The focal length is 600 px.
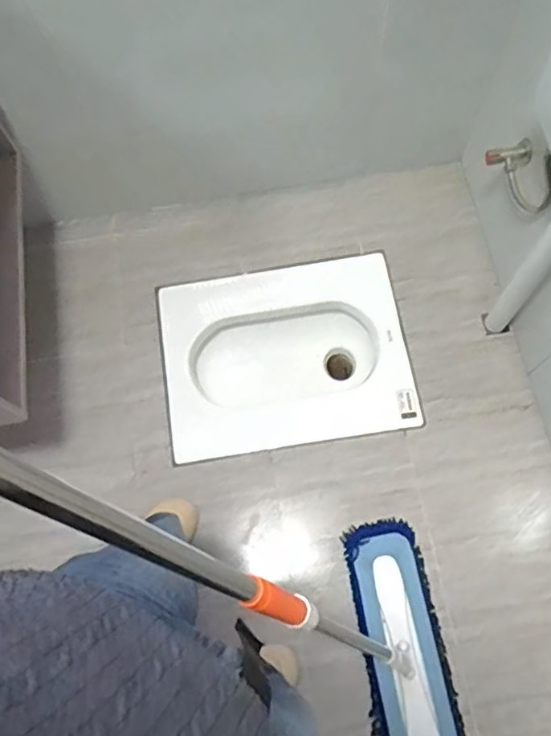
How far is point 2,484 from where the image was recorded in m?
0.38

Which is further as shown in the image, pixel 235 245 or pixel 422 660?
pixel 235 245

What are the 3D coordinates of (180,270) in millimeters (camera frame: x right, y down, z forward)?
(-221, -226, 1407)

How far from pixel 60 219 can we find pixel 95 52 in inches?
15.61

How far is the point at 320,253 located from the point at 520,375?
51.4 cm

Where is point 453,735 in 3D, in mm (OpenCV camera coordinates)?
(315, 650, 1076)

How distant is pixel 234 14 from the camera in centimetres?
122.8

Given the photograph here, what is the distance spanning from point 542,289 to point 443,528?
511mm

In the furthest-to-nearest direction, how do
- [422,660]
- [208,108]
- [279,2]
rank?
[208,108] > [279,2] > [422,660]

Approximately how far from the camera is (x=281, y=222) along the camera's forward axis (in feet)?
4.70

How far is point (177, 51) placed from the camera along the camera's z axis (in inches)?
48.91

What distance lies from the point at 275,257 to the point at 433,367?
434 mm

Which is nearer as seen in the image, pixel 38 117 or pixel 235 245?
pixel 38 117

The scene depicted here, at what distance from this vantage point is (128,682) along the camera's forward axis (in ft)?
0.93

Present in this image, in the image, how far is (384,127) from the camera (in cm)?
137.1

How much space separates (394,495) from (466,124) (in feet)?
2.79

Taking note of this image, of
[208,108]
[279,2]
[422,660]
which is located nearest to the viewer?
[422,660]

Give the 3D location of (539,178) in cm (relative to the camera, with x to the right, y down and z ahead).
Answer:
(46.5, -33.4, 105.1)

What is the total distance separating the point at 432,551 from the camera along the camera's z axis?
120.6 cm

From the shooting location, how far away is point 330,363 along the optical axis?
1.48 metres

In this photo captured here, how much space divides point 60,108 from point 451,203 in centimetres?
87.5

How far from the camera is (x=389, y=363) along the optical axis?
1.33 m
